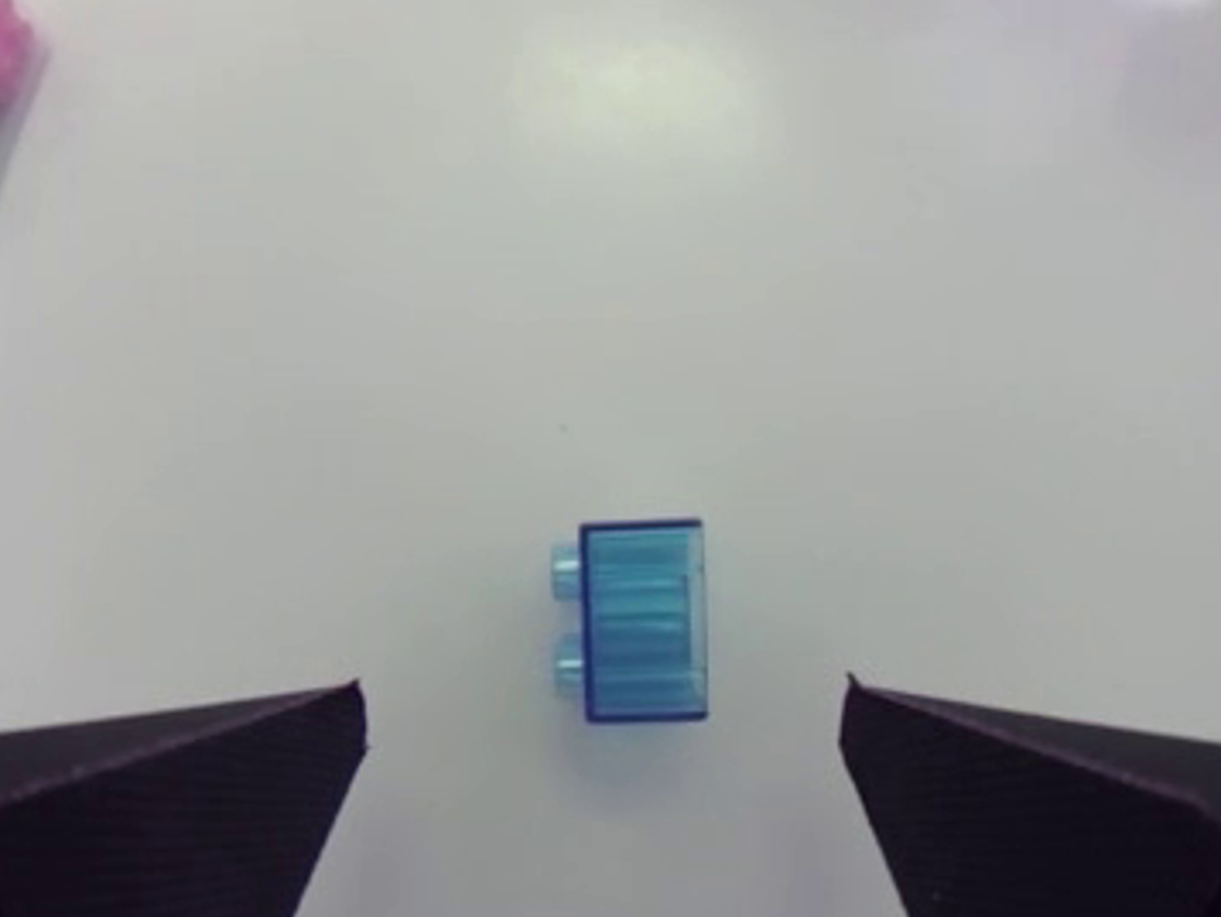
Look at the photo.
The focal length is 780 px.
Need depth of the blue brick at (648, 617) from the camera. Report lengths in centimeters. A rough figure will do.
12 cm.
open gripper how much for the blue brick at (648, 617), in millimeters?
About 19 mm across.
